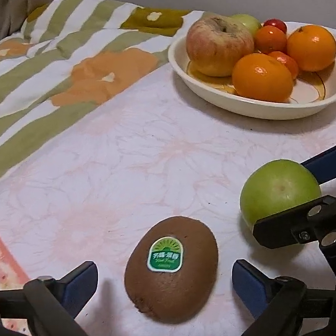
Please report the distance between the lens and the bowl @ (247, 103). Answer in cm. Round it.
22cm.
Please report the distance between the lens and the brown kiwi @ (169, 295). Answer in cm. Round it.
14cm.
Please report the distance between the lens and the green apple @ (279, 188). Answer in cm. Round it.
15cm.
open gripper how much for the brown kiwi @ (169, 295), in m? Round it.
0.05m.
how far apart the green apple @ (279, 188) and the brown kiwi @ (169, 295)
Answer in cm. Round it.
8cm.
